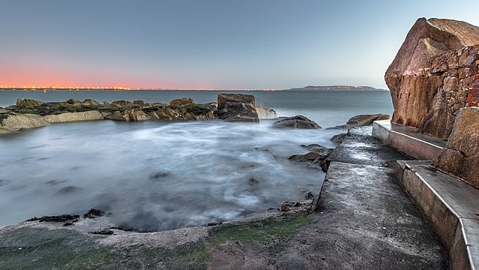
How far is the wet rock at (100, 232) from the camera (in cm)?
326.4
